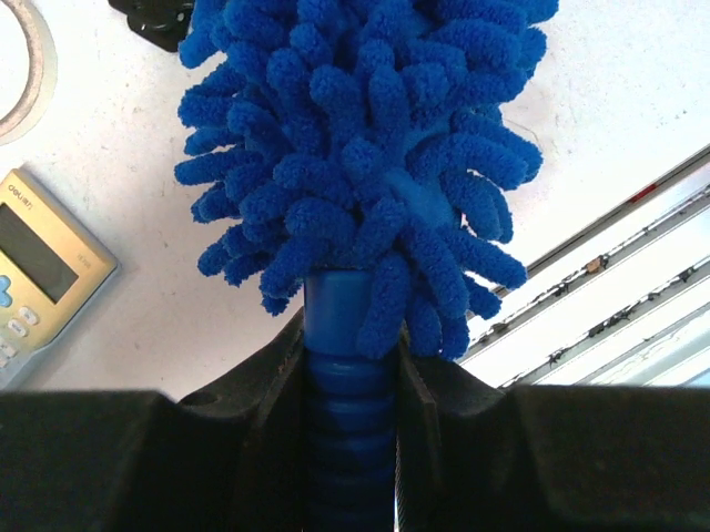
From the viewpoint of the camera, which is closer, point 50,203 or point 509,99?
point 509,99

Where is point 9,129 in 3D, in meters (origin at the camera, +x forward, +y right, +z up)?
(0.244, -0.196, 0.077)

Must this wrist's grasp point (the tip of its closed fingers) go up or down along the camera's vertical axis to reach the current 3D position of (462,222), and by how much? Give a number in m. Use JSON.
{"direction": "up", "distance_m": 0.029}

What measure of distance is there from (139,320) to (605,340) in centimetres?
25.7

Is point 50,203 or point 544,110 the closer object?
point 544,110

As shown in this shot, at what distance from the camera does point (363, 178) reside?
3.80 inches

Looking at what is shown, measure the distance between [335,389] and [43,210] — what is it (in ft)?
0.721

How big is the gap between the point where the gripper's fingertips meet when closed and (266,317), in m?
0.105

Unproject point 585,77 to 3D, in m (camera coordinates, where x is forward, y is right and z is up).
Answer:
(0.212, 0.113, 0.093)

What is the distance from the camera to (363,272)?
0.339ft

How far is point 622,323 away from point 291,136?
206 mm

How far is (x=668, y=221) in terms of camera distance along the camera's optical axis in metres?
0.216

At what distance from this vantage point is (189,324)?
0.814 ft

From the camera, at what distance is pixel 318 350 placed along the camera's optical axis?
4.18 inches

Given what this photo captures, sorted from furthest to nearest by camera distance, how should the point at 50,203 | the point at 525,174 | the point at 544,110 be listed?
the point at 50,203 → the point at 544,110 → the point at 525,174

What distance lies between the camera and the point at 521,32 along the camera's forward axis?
0.100 metres

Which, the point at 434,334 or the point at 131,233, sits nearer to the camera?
the point at 434,334

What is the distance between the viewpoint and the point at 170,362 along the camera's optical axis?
25.2cm

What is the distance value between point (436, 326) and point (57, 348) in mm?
252

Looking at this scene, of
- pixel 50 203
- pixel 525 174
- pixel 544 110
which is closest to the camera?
pixel 525 174

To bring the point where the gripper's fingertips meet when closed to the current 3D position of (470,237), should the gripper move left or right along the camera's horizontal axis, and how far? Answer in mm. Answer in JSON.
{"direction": "right", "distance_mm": 30}

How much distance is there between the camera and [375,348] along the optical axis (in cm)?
10.2

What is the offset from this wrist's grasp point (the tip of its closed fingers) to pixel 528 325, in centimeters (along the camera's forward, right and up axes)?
(7.8, 9.3, -1.3)

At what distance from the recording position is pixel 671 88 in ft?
0.685

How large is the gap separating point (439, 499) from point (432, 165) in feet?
0.228

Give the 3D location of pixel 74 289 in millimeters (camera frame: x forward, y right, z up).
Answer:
(238, -155, -13)

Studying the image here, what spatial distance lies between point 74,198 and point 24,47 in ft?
0.284
